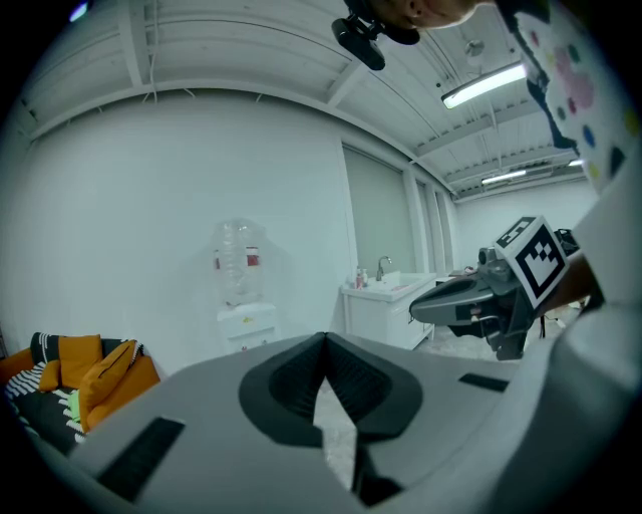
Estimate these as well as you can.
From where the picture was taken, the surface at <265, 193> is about 1072 millimetres away.
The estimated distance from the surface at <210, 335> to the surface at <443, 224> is 4958 millimetres.
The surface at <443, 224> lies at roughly 3357 millimetres from the camera.
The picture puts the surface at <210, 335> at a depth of 796 millimetres.
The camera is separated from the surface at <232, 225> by 695 millimetres.
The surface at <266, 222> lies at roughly 1064 millimetres from the camera.
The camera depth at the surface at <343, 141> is 1748 millimetres.
